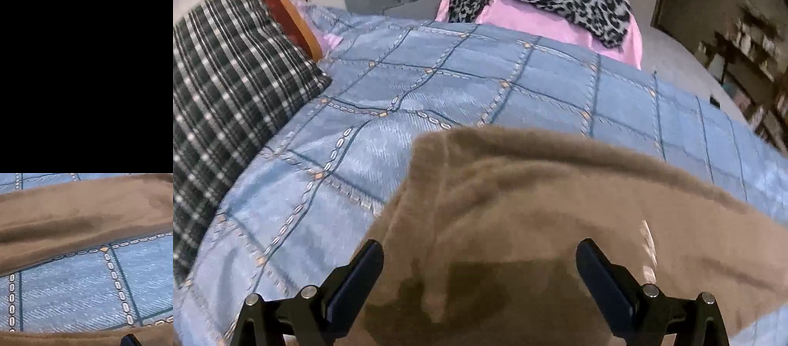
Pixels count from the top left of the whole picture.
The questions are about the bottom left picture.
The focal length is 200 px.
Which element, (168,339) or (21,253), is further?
(21,253)

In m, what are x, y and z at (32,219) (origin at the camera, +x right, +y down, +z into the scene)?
(-0.085, -0.066, 0.313)

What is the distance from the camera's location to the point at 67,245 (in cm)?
27.6

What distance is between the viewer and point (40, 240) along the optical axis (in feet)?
0.932

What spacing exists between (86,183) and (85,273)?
227 millimetres

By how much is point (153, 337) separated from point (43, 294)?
13.7 centimetres

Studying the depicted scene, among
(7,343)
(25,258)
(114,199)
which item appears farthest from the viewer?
(114,199)

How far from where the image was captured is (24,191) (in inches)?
14.97

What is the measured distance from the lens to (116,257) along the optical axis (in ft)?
0.914

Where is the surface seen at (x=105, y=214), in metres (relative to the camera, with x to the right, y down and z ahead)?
(0.032, -0.071, 0.319)

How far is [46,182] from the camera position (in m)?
0.421

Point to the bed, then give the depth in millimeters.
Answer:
(156, 266), 267 millimeters

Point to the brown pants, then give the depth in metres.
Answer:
(8, 233), 0.283 metres

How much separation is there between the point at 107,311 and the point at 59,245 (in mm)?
112

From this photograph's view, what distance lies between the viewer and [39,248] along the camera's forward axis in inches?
10.69

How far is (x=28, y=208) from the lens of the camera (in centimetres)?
33.8

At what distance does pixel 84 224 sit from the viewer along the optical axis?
11.82 inches

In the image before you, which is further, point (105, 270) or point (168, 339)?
point (105, 270)

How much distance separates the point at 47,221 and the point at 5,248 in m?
0.077
